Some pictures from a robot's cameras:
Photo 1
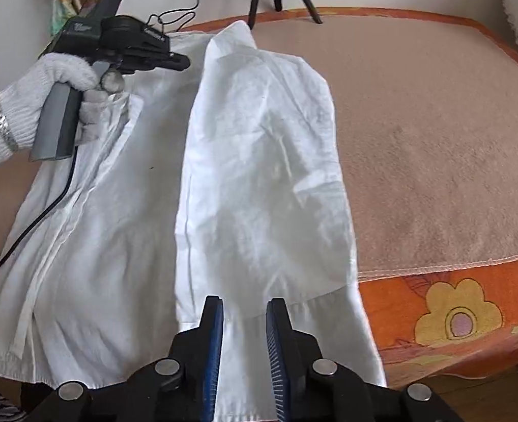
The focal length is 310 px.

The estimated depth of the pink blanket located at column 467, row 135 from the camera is 26 centimeters.
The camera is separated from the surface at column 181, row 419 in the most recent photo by 6 centimeters.
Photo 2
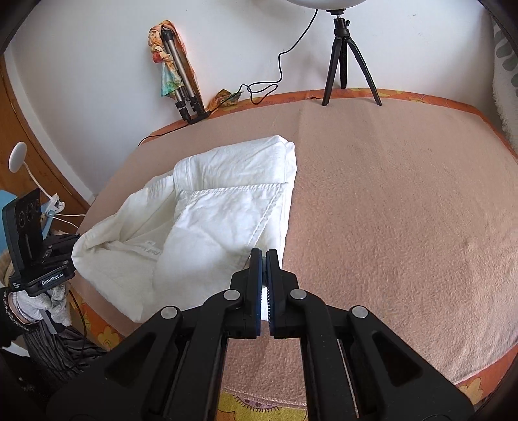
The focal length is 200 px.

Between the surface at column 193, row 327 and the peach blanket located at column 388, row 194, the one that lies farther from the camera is the peach blanket located at column 388, row 194.
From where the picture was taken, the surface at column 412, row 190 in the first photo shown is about 24 centimeters away.
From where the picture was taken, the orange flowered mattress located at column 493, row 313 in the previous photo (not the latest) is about 17 centimeters away.
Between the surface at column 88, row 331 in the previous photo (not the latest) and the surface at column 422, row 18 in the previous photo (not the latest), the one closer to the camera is the surface at column 88, row 331 in the previous photo (not the latest).
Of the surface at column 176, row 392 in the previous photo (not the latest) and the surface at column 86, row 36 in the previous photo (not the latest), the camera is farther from the surface at column 86, row 36 in the previous photo (not the latest).
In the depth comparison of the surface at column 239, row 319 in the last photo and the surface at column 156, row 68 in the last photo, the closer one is the surface at column 239, row 319 in the last photo.
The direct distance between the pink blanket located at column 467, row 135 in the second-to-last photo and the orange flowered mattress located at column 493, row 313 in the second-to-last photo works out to 18 centimeters.
